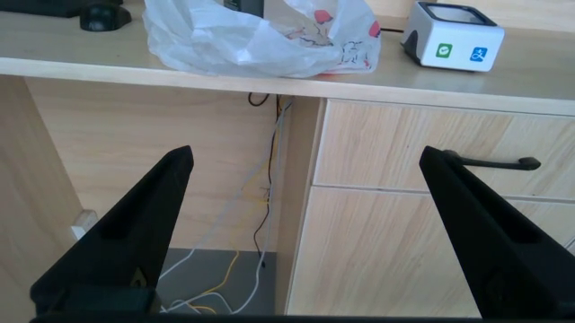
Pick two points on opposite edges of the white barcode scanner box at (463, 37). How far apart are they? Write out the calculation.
Actual size ≈ 12.6 cm
Opposite edges: (404, 32), (502, 41)
Size in the image = sqrt((502 - 404)^2 + (41 - 32)^2) = 98 px
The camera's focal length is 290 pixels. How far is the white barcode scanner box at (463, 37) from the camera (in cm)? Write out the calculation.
Depth = focal length * actual size / size in the image = 290 * 12.6 / 98 = 37.3 cm
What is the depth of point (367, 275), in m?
0.58
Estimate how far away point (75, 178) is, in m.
1.01
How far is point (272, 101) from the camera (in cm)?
83.0
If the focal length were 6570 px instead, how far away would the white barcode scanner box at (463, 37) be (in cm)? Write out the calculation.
Depth = focal length * actual size / size in the image = 6570 * 12.6 / 98 = 844.7 cm
